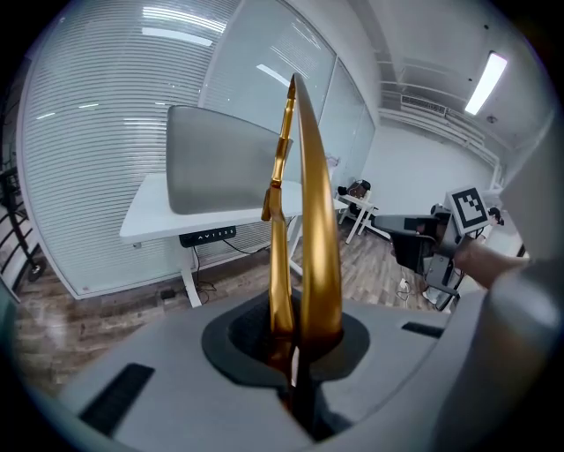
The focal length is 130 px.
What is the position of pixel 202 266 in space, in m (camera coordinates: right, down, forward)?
(-0.684, 0.367, 1.027)

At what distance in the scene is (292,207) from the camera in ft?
1.68

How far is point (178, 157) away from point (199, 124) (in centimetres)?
8.1

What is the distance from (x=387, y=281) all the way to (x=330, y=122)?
211.5 cm

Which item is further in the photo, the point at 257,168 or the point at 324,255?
the point at 257,168

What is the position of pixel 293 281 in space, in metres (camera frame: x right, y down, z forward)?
(0.118, 0.541, 1.193)

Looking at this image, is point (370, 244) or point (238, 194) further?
point (370, 244)

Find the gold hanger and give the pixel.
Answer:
[305, 203]

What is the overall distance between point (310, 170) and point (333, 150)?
1.86 m

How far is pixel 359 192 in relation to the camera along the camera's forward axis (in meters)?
1.95

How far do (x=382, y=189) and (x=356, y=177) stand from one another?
2.300 ft

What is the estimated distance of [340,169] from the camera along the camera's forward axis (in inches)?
75.08

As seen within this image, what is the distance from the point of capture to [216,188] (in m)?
0.30

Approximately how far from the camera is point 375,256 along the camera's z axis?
1962mm

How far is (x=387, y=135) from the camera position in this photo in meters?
2.22

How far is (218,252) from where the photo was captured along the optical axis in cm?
113.0

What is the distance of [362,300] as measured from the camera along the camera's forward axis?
1.10 m

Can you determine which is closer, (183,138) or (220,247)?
(183,138)
